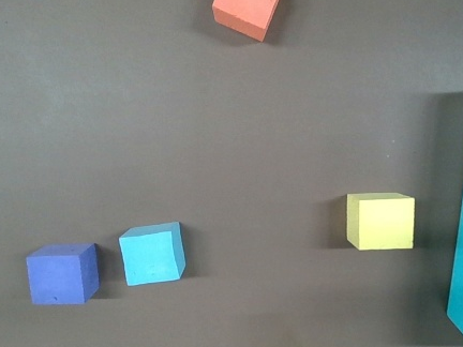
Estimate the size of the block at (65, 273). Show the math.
Physical size ≈ 8.0 cm
Edges: (28, 275), (98, 273)
Apparent size = sqrt((98 - 28)^2 + (275 - 273)^2) = 70 px
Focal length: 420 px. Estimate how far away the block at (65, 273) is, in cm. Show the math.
Distance = focal length * physical size / apparent size = 420 * 8.0 / 70 = 48.0 cm
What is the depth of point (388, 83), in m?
0.503
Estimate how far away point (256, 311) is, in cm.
56.1
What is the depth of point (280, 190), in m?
0.528
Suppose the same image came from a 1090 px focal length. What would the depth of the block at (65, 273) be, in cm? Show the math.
Distance = focal length * physical size / apparent size = 1090 * 8.0 / 70 = 124.6 cm
